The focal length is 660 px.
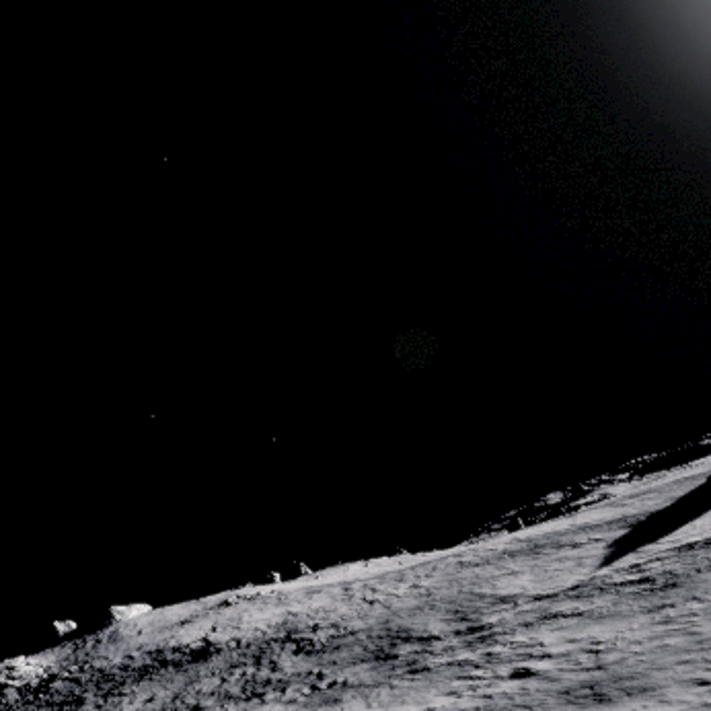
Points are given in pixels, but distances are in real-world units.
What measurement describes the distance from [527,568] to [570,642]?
65.8 ft

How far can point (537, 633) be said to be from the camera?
66.4 feet

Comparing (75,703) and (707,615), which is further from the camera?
(75,703)

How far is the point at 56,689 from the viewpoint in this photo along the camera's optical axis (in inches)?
1777

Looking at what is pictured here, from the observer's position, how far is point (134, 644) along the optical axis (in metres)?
52.9

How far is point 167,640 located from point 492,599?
1262 inches

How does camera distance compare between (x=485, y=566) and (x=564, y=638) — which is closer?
(x=564, y=638)

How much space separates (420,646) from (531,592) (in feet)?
22.0

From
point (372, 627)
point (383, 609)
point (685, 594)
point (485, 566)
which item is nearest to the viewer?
point (685, 594)

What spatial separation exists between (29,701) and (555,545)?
4008 cm

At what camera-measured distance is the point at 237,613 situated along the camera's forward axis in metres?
55.0

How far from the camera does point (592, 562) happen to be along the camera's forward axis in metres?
32.0

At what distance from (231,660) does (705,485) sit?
3428 cm

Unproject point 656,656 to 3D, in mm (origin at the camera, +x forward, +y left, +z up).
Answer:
(13896, -6473, -6672)

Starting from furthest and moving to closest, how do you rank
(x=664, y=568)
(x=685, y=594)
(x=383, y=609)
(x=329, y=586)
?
(x=329, y=586)
(x=383, y=609)
(x=664, y=568)
(x=685, y=594)

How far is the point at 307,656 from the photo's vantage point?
3157 centimetres

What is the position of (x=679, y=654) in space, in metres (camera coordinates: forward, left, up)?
(13.46, -6.71, -6.40)

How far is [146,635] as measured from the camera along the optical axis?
54822 millimetres

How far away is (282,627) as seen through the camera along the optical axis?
4150 cm

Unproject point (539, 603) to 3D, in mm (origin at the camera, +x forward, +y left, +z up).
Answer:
(26349, -7492, -10478)

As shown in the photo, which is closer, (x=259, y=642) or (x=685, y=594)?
(x=685, y=594)

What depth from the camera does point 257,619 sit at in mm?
48782

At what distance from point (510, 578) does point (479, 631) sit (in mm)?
11162
